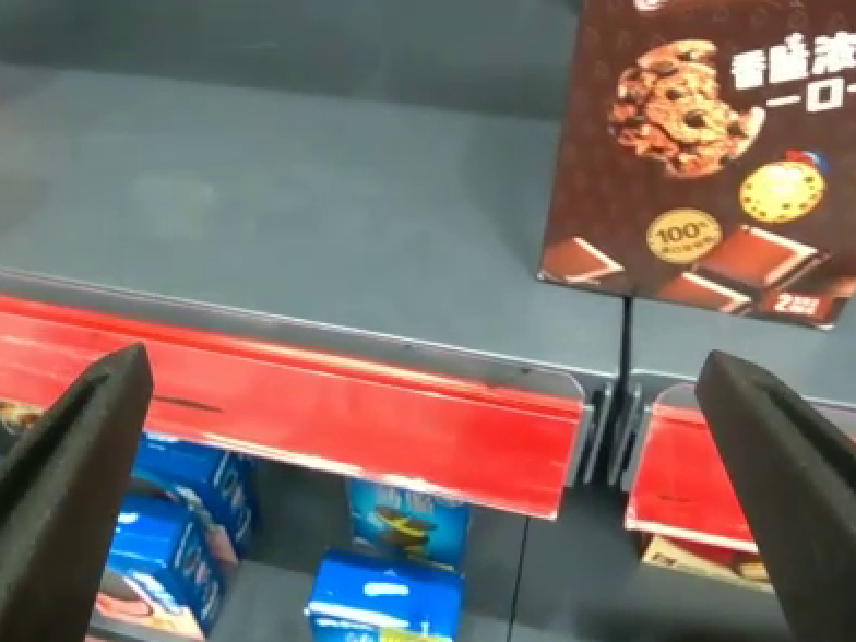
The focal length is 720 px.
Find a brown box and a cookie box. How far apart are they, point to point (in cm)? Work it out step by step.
Brown box: at (767, 112), depth ≈ 17.2 cm
Cookie box: at (385, 603), depth ≈ 47.7 cm
Gap in the image plane ≈ 22.9 cm
Depth gap = 47.7 − 17.2 = 30.5 cm
Total distance = √(gap in the image plane² + depth gap²) = √(22.9² + 30.5²) = 38.1 cm
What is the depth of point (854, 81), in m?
0.161
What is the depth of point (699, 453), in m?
0.205
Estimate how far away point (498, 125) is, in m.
0.301
